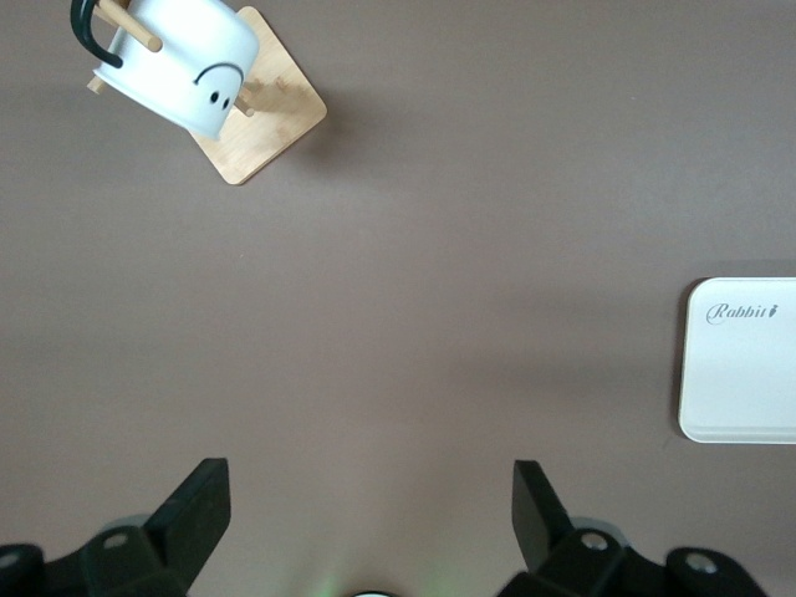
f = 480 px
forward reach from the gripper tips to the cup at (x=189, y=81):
17.9 cm
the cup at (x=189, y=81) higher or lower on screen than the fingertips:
higher
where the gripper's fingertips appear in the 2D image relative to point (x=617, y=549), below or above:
above
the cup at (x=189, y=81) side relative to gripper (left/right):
left
